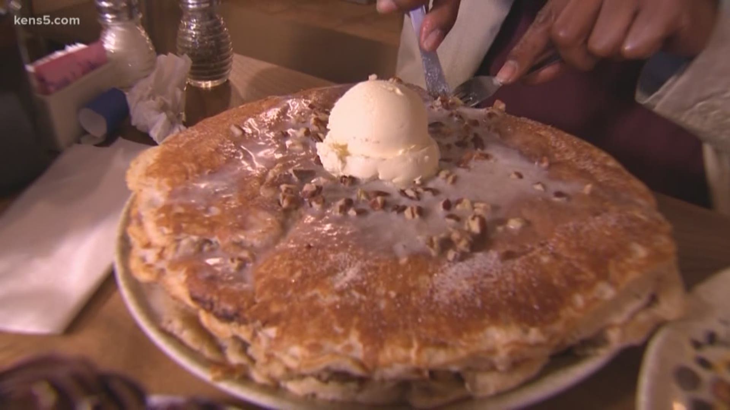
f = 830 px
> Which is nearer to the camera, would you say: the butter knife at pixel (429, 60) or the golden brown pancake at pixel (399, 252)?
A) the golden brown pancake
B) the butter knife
A
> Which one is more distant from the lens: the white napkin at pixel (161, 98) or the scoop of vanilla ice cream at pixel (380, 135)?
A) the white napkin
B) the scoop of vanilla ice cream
A
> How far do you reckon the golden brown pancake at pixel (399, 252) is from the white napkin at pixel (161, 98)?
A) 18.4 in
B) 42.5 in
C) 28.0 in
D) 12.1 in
D
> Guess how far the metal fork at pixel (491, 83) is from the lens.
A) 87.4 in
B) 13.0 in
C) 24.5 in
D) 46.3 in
C
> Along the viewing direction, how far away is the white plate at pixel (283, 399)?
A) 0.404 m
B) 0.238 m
A
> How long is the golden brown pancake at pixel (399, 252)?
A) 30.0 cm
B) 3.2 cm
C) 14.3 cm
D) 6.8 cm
A
